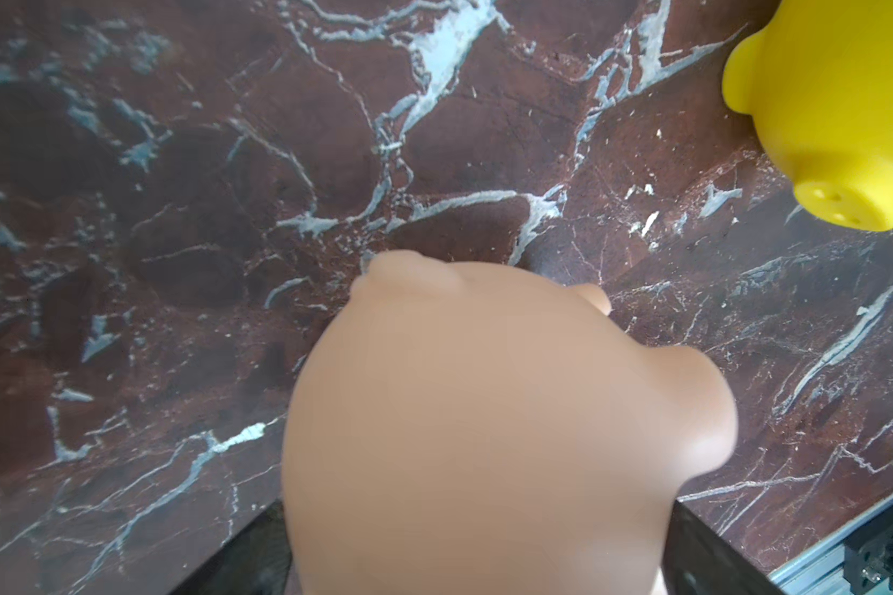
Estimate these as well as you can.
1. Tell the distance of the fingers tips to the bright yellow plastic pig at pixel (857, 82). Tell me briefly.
The bright yellow plastic pig at pixel (857, 82) lies roughly 16.3 cm from the fingertips.
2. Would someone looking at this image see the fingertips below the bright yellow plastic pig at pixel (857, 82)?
Yes.
